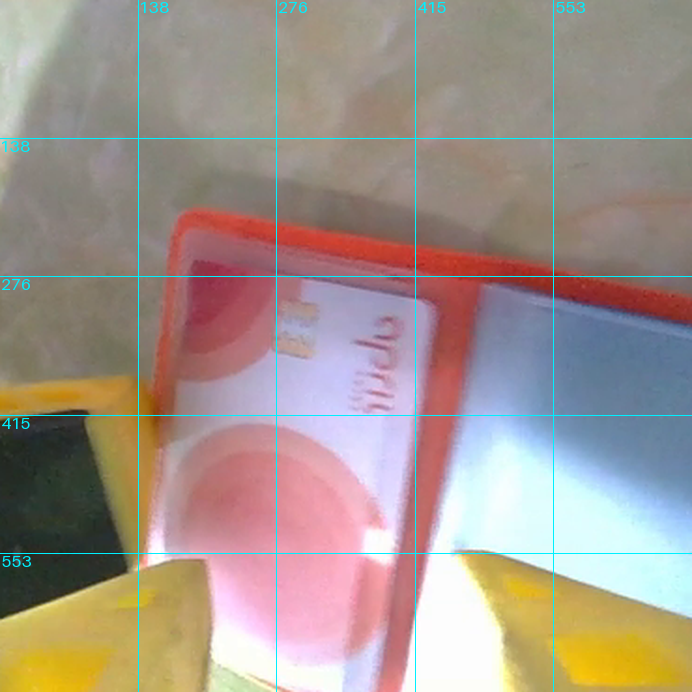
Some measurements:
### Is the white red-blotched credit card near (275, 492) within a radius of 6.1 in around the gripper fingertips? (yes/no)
Yes

